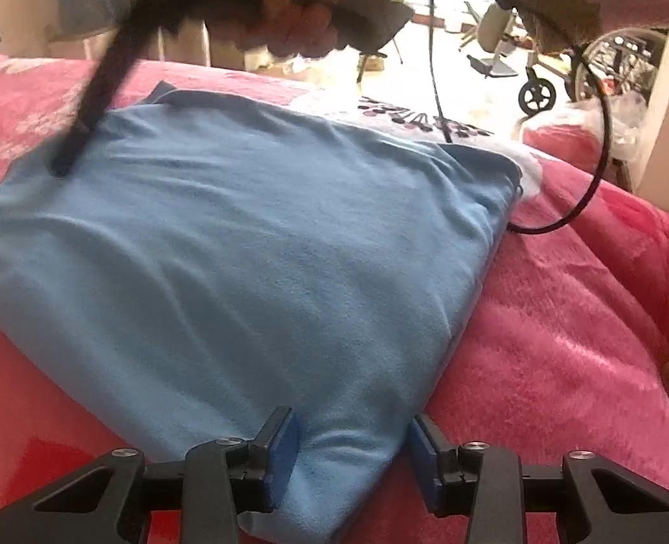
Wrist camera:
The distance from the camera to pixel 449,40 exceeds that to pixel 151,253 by 223.7 cm.
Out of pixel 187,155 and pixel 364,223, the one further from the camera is pixel 187,155.
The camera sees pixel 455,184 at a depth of 26.9 cm.
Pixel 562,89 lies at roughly 163.2 cm from the camera.
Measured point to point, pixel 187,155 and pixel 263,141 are 5.0 cm apart.
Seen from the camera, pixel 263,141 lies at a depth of 30.0 cm.
